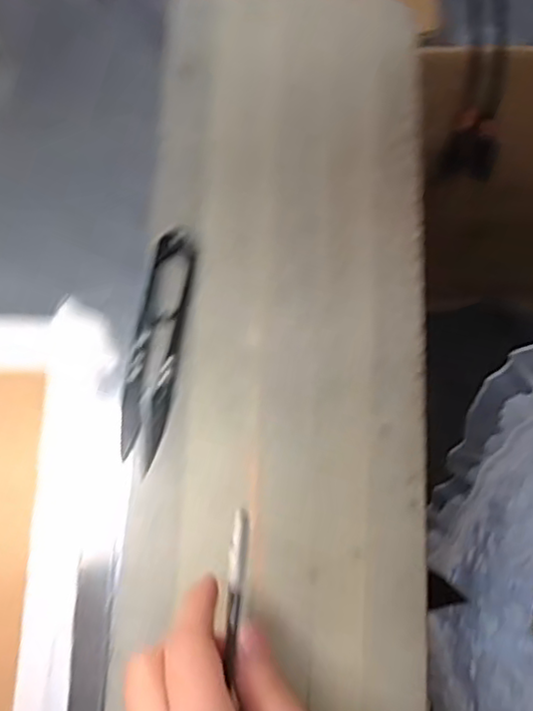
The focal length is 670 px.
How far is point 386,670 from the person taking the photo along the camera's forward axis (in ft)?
1.00

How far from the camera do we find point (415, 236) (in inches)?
14.16

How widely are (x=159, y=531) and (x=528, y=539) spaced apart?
0.21 metres

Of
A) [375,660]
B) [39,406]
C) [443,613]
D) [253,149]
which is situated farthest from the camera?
[443,613]

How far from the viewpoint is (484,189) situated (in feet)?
2.10

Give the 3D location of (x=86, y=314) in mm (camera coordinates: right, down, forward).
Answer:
(-92, -21, 345)

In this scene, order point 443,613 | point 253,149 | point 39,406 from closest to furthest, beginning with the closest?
point 39,406 → point 253,149 → point 443,613

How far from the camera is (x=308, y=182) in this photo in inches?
14.42

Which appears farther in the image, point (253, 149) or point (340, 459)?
point (253, 149)

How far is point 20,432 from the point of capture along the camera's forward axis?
33.7 cm

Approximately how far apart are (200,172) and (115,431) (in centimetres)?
15.2

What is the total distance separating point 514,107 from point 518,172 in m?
0.06

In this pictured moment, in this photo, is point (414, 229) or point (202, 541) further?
point (414, 229)

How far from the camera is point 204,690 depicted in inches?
9.11

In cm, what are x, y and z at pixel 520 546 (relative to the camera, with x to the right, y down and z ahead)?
(14.2, 10.7, 37.6)

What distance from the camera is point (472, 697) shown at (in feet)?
1.25

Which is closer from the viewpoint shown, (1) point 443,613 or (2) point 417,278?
(2) point 417,278

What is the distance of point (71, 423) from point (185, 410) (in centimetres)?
5.7

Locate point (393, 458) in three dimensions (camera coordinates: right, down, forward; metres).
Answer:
(0.063, 0.051, 0.333)

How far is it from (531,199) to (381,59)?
12.46 inches

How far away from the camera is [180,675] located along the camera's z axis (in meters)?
0.24

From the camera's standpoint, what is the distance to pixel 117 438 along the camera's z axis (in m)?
0.33

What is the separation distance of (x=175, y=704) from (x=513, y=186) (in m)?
0.56
